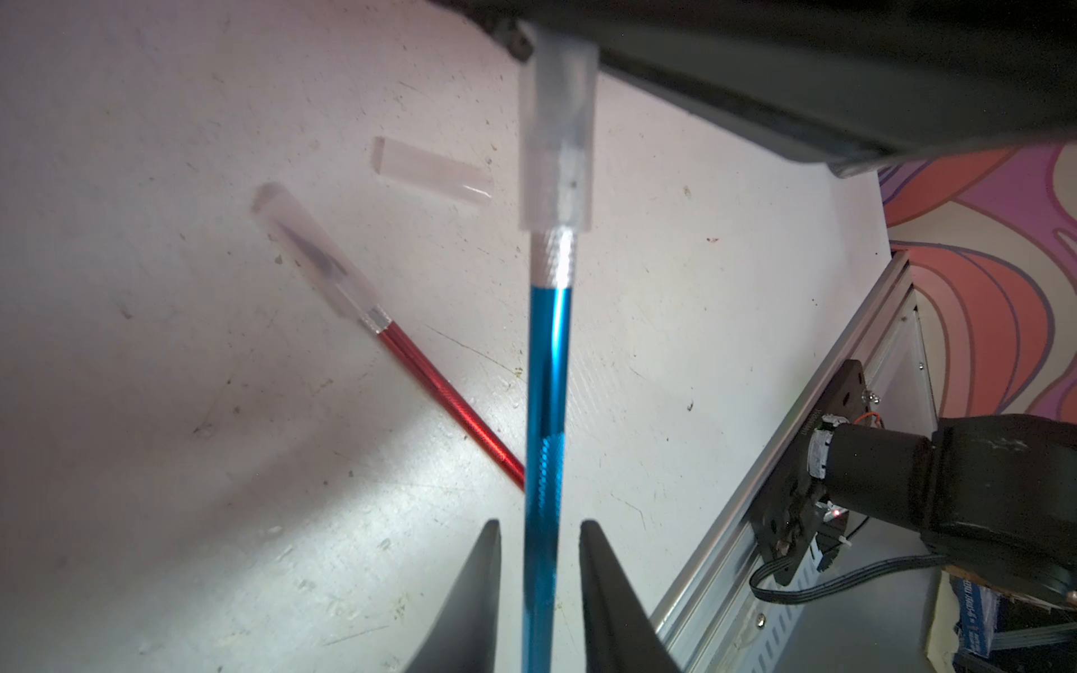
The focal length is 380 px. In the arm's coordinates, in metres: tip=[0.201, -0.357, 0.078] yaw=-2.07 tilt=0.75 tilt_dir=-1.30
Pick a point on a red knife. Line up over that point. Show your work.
Red knife: pixel (449, 402)
Spot straight below the gripper: (540, 543)
Offset right in the image ≈ -0.002 m
Offset up in the image ≈ 0.026 m
Image right, in the arm's axes = (cos(yaw), sin(yaw)) = (cos(-2.07), sin(-2.07)) = (-0.479, -0.878)
Image up, in the arm's axes = (-sin(yaw), cos(yaw)) = (0.878, -0.479)
Move = offset right × image right + offset up × image up = -0.002 × (-0.479, -0.878) + 0.026 × (0.878, -0.479) = (0.024, -0.011) m
Target = tip + move = (0.201, -0.357) + (0.024, -0.011) = (0.225, -0.368) m
Distance to move = √(0.024² + (-0.011)²) = 0.026 m
Lined up already (within 0.02 m)? 0.026 ≥ 0.02, so no
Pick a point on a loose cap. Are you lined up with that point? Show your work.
Loose cap: pixel (431, 171)
Spot straight below the gripper: (540, 543)
Offset right in the image ≈ -0.009 m
Offset up in the image ≈ 0.109 m
Image right, in the arm's axes = (cos(yaw), sin(yaw)) = (cos(-2.07), sin(-2.07)) = (-0.479, -0.878)
Image up, in the arm's axes = (-sin(yaw), cos(yaw)) = (0.878, -0.479)
Move = offset right × image right + offset up × image up = -0.009 × (-0.479, -0.878) + 0.109 × (0.878, -0.479) = (0.100, -0.044) m
Target = tip + move = (0.201, -0.357) + (0.100, -0.044) = (0.301, -0.401) m
Distance to move = √(0.100² + (-0.044)²) = 0.109 m
Lined up (within 0.02 m)? 0.109 ≥ 0.02, so no
